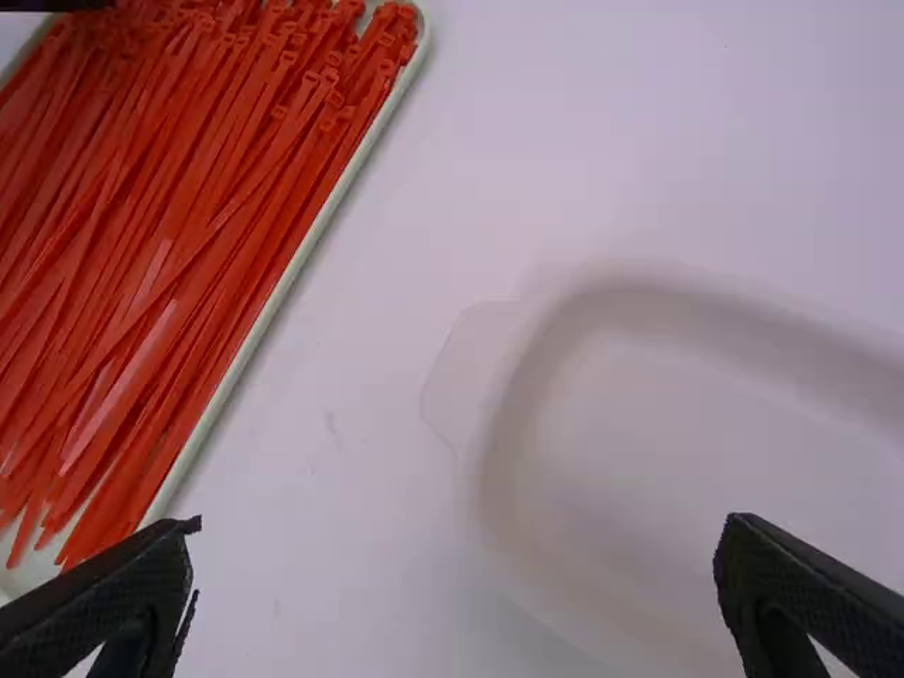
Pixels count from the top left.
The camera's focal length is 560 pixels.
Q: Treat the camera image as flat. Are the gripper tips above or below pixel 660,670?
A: above
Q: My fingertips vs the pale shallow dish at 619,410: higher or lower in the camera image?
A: lower
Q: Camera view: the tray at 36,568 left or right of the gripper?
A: left
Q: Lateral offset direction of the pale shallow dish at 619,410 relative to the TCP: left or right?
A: right
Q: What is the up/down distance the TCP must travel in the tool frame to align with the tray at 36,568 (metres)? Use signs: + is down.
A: 0.135
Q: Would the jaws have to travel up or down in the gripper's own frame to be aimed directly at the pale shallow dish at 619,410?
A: down
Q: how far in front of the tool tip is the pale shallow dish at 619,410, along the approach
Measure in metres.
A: 0.139
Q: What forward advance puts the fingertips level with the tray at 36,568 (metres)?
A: 0.116
